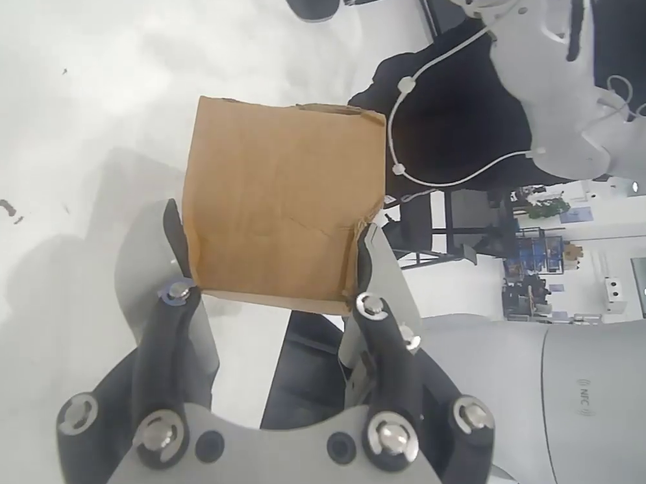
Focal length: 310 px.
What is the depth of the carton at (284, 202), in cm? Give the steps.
True span ≈ 7.8 cm
Endpoints: (184, 187), (373, 216)
Span in pixels = √((373 − 184)² + (216 − 187)²) = 191 px
Depth = focal length × true span / span in pixels = 310 × 7.8 / 191 = 12.7 cm
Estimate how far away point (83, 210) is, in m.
0.158
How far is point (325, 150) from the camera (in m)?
0.133
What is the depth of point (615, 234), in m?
4.430
